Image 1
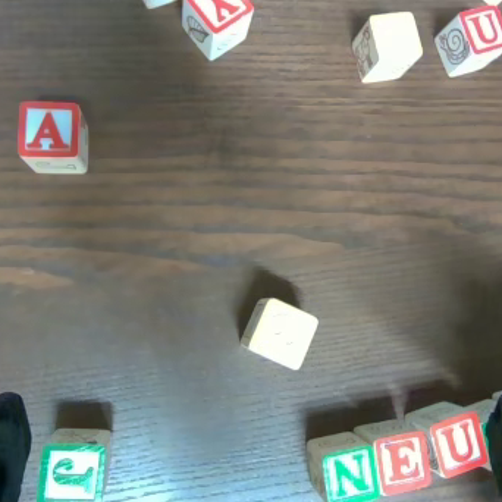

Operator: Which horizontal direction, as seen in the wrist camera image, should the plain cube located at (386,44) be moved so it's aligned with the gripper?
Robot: left
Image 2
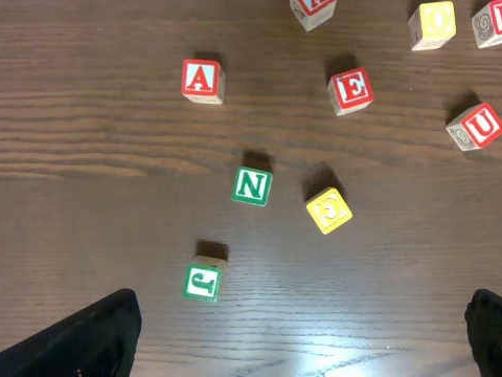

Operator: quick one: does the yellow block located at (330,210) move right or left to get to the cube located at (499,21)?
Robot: right
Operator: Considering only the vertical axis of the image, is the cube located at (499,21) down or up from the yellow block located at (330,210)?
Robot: up
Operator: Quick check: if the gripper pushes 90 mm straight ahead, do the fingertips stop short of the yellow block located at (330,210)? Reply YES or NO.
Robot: YES
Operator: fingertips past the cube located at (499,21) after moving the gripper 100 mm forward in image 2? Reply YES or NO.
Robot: NO
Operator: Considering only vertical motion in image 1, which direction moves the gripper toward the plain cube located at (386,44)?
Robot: up
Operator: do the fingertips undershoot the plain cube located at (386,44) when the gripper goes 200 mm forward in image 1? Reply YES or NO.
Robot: YES
